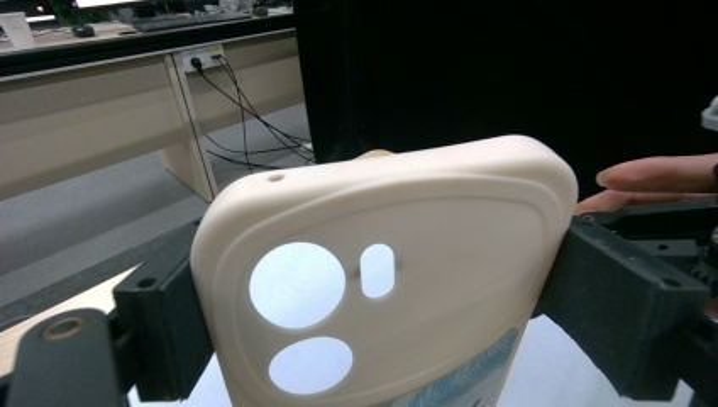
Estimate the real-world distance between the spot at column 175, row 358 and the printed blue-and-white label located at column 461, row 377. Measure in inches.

Around 2.6 inches, point to point.

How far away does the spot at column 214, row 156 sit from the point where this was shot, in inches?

Close to 82.3 inches.

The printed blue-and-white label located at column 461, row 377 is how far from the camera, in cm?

Approximately 9.2 centimeters.

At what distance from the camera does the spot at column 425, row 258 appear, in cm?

Roughly 7.5 centimeters.

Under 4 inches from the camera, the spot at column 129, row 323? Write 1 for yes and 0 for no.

1

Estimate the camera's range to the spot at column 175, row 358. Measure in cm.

It's 6.4 centimeters away.

